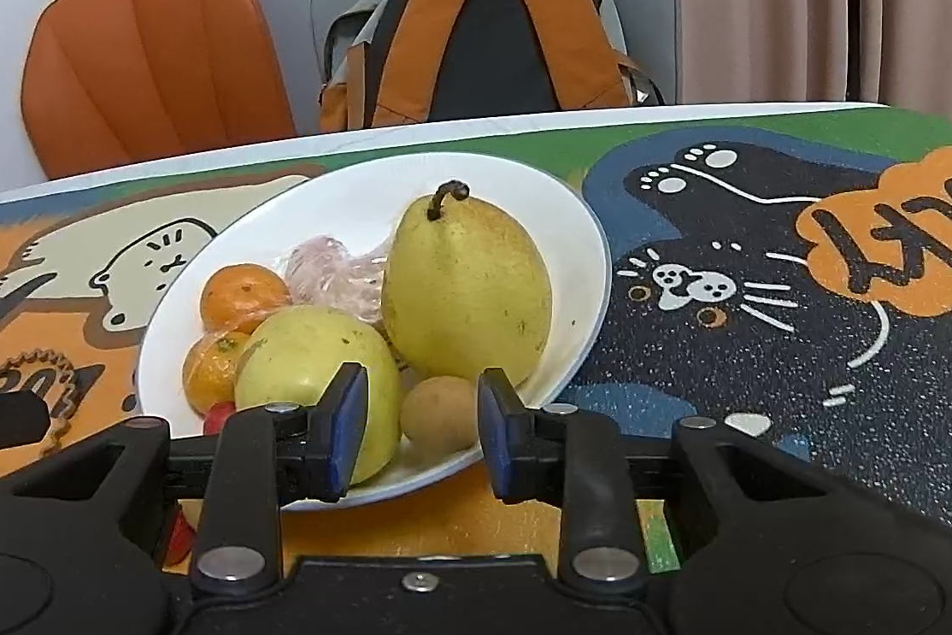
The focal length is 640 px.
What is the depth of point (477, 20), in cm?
65.8
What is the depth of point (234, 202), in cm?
44.3
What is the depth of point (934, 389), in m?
0.179
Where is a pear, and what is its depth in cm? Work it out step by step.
Location: (466, 277)
Opposite edges: (460, 376), (476, 198)
Size in the image = sqrt((476 - 460)^2 + (376 - 198)^2) = 179 px
Actual size: about 5.8 cm
Distance from the camera = focal length * actual size / size in the image = 640 * 5.8 / 179 = 20.7 cm
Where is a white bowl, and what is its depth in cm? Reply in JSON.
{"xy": [356, 204], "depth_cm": 33.8}
